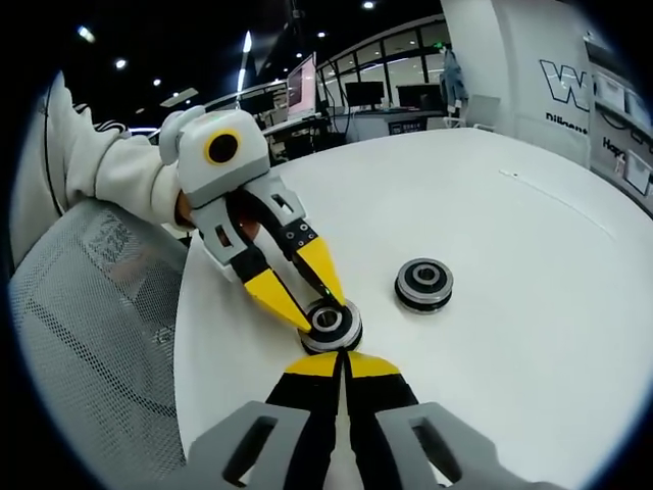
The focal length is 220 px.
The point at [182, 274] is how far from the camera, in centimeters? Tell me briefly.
The distance between the lens and the point at [182, 274] is 27.3 centimeters.
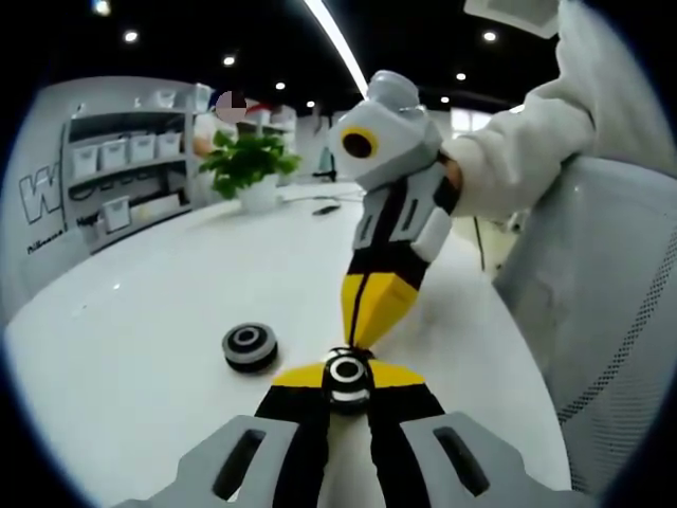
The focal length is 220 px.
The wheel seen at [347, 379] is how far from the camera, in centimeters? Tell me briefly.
The distance between the lens and the wheel seen at [347, 379] is 10.5 centimeters.
